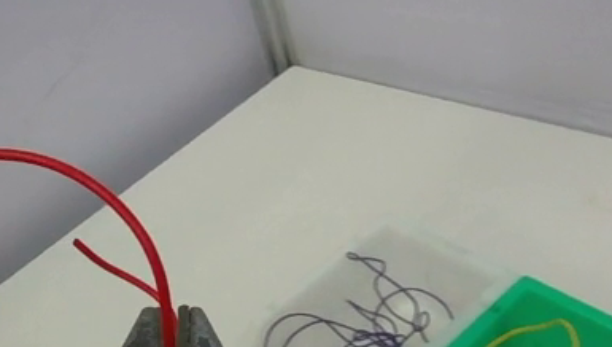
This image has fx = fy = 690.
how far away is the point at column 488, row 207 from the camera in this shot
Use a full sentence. The distance between the lens and the point at column 488, row 207 is 65.8 centimetres.
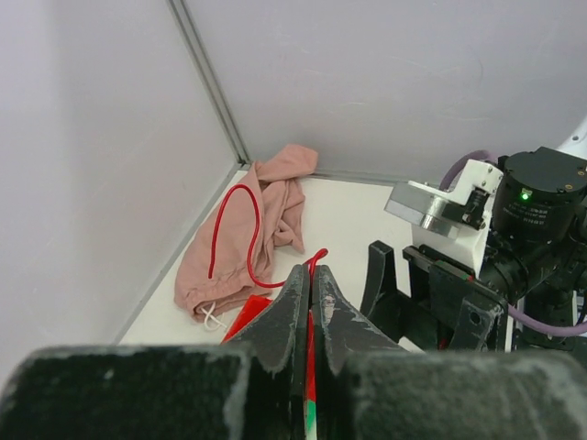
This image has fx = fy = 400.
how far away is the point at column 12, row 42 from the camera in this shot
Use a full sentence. The distance between the lens and the point at column 12, row 42 is 60.4 centimetres.
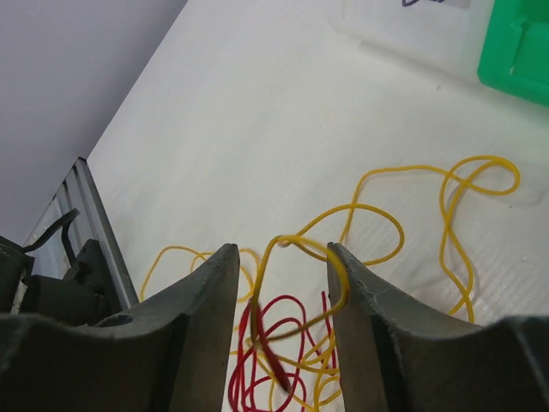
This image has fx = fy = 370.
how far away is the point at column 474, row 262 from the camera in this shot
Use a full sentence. The distance between the lens and the point at column 474, row 262 is 16.6 centimetres.
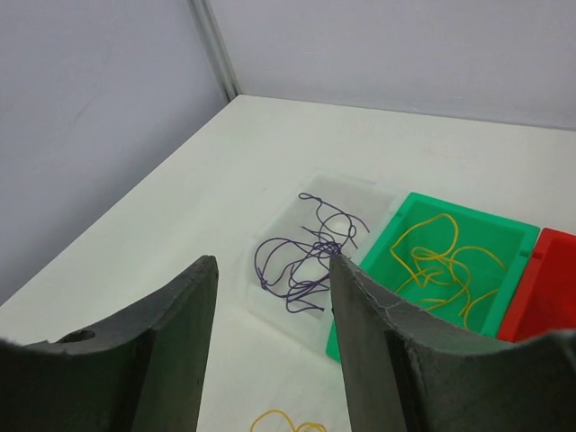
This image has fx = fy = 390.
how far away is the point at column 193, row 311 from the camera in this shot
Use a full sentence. The distance between the lens and the point at column 193, row 311 is 10.3 centimetres.
